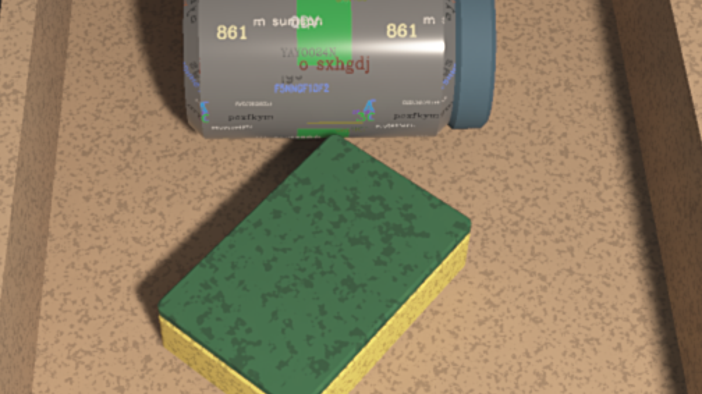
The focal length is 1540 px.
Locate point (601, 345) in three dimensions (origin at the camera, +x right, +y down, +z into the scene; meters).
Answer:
(0.091, 0.054, 0.569)

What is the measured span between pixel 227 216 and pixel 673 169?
0.169m

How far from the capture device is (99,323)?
56.7 centimetres

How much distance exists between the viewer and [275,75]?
22.31 inches

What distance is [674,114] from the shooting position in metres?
0.569

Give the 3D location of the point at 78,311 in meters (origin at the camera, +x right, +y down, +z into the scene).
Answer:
(-0.101, 0.043, 0.569)

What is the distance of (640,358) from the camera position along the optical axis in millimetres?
566

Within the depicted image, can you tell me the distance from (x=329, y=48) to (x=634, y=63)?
0.458 feet

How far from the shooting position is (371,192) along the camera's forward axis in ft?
1.871

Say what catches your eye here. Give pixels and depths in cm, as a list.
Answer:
- jar (337, 42): 56.5 cm
- sponge (314, 287): 54.5 cm

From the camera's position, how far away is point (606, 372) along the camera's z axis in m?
0.562

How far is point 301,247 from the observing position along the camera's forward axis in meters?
0.555

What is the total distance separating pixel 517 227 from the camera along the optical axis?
1.963 feet
